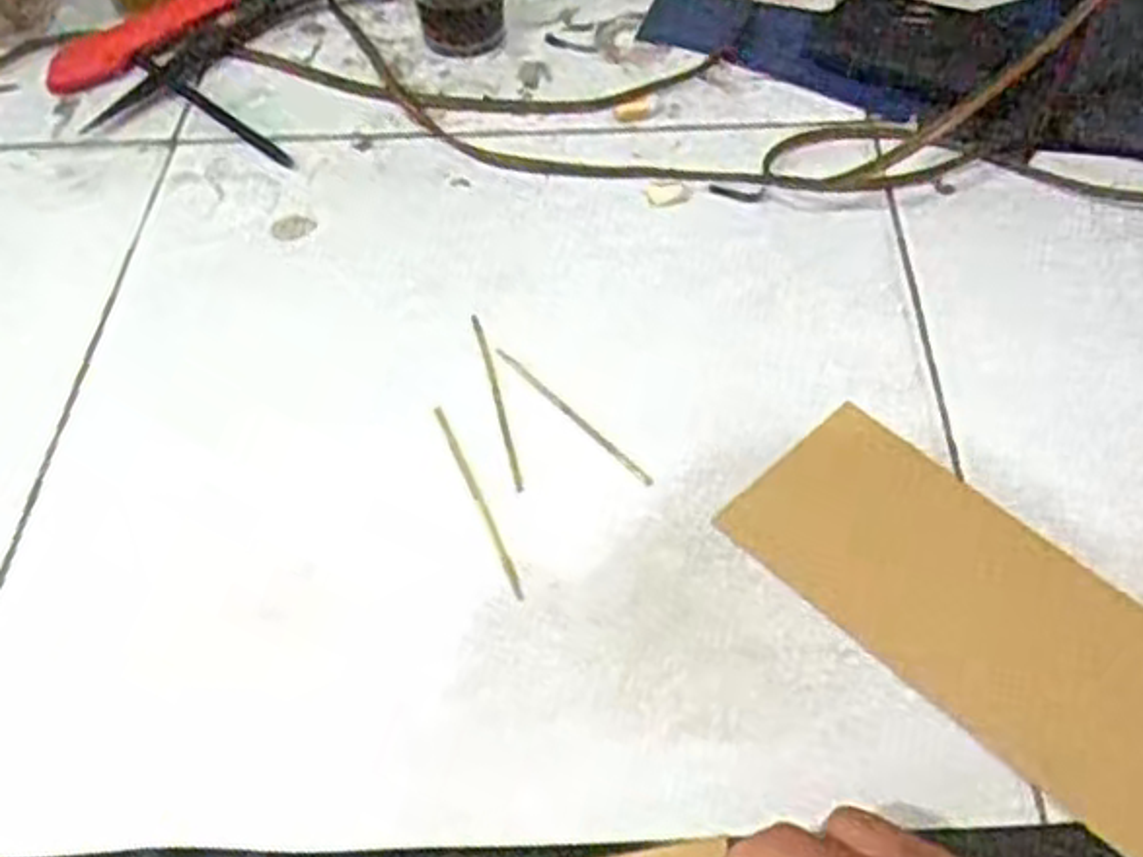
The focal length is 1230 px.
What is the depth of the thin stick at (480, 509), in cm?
52.5
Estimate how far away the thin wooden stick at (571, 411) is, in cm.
55.8
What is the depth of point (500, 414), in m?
0.561
